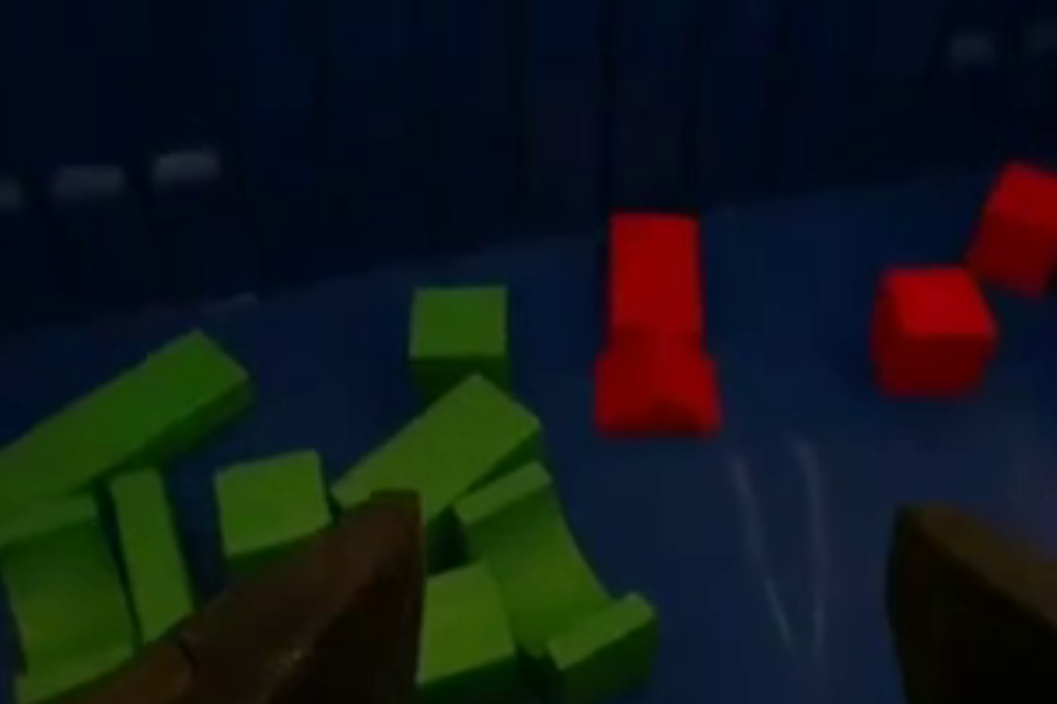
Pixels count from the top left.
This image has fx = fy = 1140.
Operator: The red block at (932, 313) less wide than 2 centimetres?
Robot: no
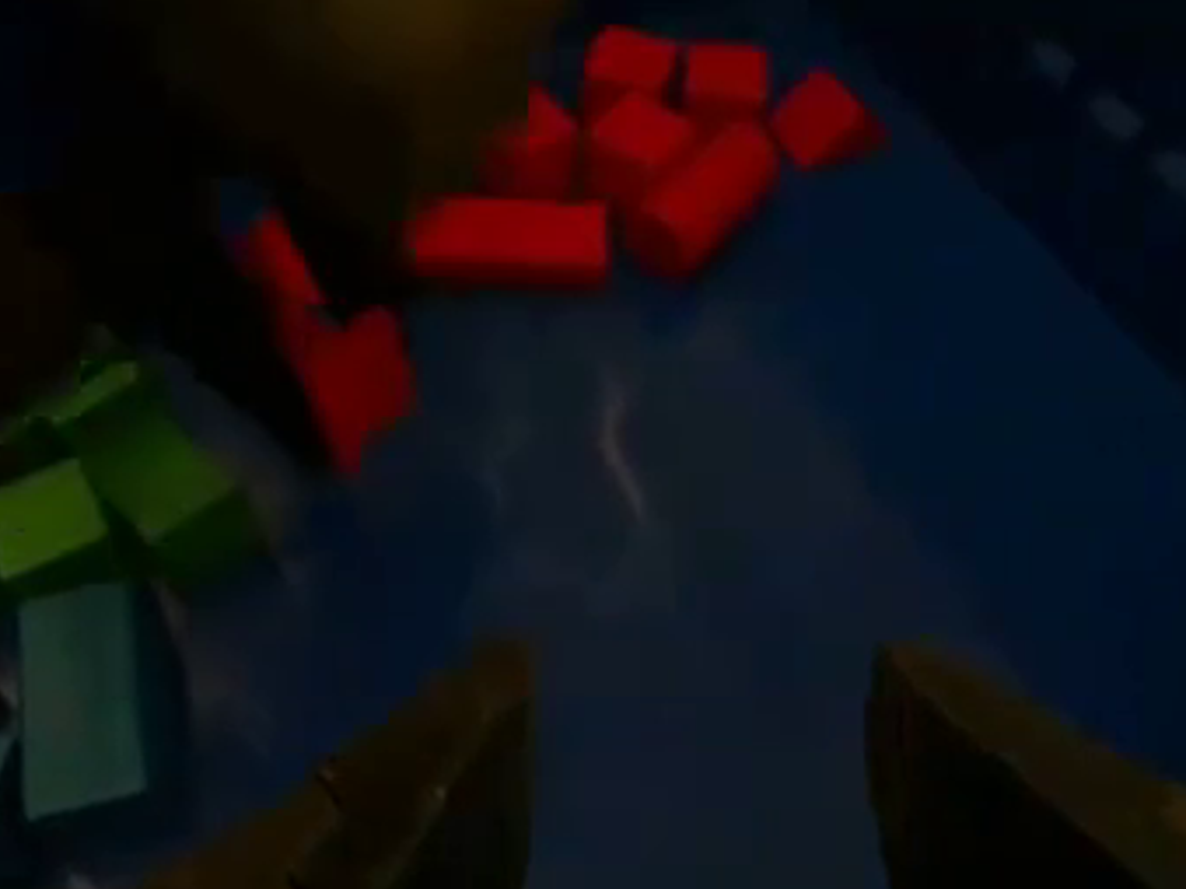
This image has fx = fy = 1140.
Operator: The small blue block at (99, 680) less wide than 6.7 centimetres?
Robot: yes
